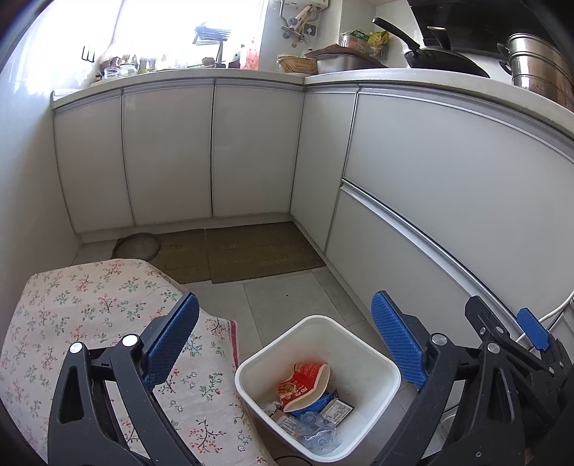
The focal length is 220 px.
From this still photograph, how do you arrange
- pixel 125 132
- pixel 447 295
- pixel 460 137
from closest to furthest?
pixel 460 137
pixel 447 295
pixel 125 132

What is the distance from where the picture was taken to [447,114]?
313 millimetres

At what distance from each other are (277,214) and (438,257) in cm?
87.4

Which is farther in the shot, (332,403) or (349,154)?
(349,154)

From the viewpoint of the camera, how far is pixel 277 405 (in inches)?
14.91

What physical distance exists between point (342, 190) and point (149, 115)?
809mm

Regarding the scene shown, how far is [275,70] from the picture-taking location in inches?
45.89

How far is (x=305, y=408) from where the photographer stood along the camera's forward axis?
374 millimetres

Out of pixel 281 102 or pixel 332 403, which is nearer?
pixel 332 403

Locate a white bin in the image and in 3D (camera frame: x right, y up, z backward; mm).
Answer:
(380, 362), at (168, -230, -321)

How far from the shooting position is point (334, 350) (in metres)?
0.401

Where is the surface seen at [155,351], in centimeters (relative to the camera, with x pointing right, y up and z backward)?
(-4.9, -4.4, -6.3)

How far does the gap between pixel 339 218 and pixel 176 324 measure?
708 mm

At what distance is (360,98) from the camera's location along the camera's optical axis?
1.805ft

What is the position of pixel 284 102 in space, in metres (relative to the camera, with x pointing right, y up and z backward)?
(-0.011, 0.575, -0.842)

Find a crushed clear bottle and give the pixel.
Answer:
(319,436)

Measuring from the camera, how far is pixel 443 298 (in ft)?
1.225

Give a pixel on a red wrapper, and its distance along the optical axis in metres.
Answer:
(303,382), 0.426 metres

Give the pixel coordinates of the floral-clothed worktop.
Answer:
(90, 305)

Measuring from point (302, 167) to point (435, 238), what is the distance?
2.262ft

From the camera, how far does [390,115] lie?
1.515 feet
